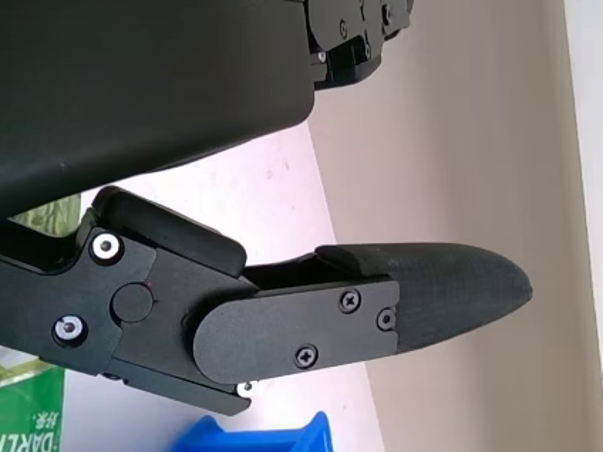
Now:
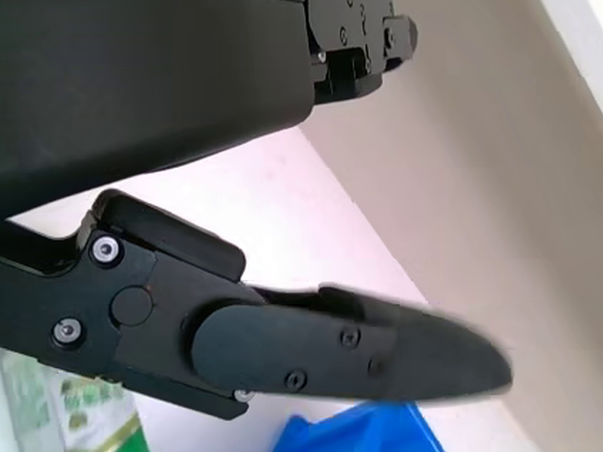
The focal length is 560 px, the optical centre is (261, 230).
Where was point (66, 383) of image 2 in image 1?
hidden
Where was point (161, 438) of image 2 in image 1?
[74, 384]
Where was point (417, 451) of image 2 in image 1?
out of view
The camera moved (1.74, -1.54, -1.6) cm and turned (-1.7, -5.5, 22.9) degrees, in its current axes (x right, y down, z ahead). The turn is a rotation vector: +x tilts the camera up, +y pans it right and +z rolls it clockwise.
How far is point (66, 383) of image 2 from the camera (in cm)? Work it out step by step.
Same point in image 1: hidden, so can't triangulate
Depth by eye ~ 18.1 cm
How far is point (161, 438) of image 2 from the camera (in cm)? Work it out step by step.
Same point in image 1: (74, 384)
Lens distortion: small
Corrected for the turn = (74, 384) rotated by (1.7, 5.5, -22.9) degrees = (200, 412)
Parallax in x = 200 - 161 = 39 px
Pixels from centre = 200 - 261 = -61 px
Depth = (focal length * move right - pixels from centre * move ahead) / parallax = (560 * 1.74 - (-61) * (-1.6)) / 39 = (974.4 - 97.6) / 39 = 876.8 / 39 = 22.5 cm
